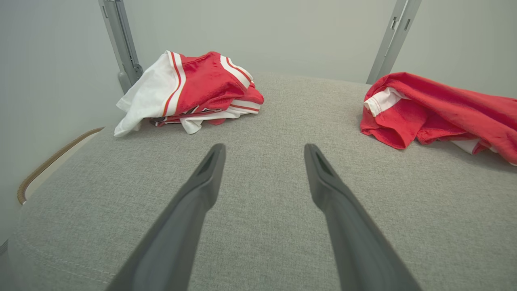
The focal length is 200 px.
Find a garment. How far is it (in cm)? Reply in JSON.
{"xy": [191, 90], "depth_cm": 26.3}
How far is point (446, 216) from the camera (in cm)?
19.7
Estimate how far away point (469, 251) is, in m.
0.175
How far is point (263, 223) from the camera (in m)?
0.189
